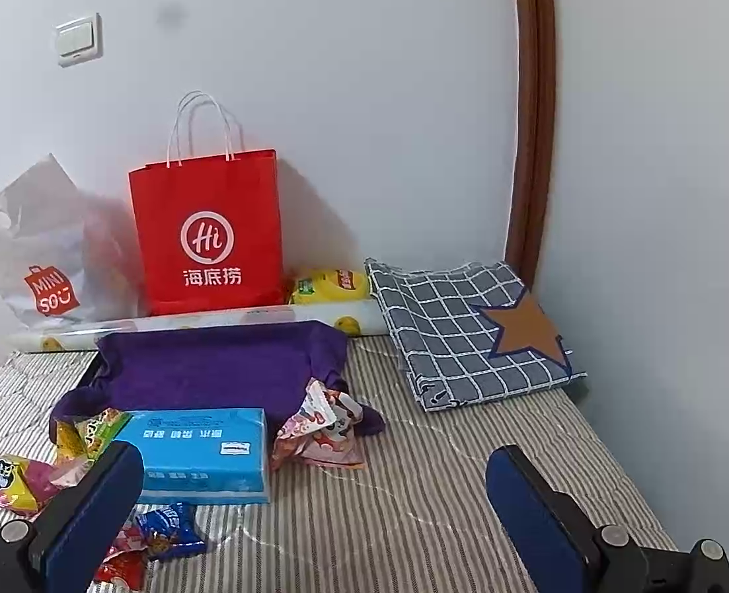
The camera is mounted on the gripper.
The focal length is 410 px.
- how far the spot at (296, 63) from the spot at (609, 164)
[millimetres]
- approximately 512 millimetres
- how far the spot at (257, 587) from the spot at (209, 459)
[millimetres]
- approximately 119 millimetres
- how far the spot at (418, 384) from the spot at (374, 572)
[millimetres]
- approximately 242 millimetres
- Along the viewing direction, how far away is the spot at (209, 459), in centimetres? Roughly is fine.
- approximately 31 centimetres
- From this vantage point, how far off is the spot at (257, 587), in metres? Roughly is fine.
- approximately 0.25 metres
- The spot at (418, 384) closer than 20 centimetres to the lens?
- no
